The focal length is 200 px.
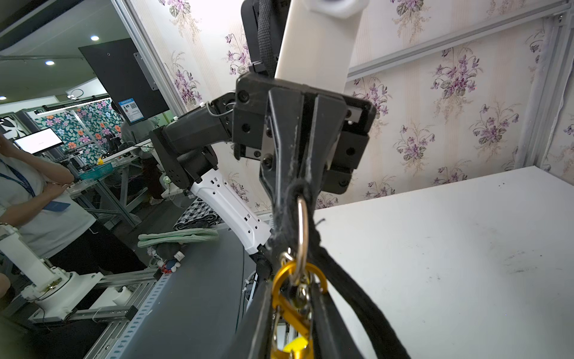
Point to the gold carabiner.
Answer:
[295,292]

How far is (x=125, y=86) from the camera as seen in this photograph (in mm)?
669

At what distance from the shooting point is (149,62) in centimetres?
58.4

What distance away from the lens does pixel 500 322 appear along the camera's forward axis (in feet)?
1.12

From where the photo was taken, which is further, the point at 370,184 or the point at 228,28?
the point at 370,184

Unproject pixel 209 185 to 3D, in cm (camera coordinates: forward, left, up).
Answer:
(42.3, 16.7, -1.4)

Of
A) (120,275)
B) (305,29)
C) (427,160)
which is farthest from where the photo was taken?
(120,275)

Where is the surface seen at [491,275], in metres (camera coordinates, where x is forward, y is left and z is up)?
(0.399, -0.403, -0.181)

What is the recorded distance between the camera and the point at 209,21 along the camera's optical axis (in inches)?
21.32

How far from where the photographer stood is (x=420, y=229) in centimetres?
53.5

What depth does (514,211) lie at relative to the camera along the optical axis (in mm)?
492

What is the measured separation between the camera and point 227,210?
17.02 inches

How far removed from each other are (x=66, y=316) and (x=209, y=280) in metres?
0.49

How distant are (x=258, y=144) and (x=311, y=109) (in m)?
0.05

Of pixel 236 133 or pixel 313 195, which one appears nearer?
pixel 313 195

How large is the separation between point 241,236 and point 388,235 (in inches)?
15.44

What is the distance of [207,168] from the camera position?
42.9 cm

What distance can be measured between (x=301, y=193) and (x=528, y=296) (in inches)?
21.06
